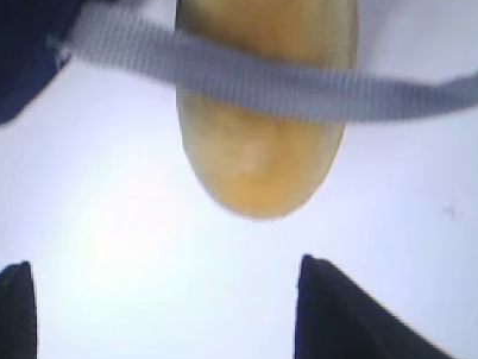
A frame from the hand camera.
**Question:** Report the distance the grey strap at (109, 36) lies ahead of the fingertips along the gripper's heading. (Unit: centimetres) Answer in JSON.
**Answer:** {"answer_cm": 6.0}

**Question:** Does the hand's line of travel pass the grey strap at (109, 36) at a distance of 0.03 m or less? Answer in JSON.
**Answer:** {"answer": false}

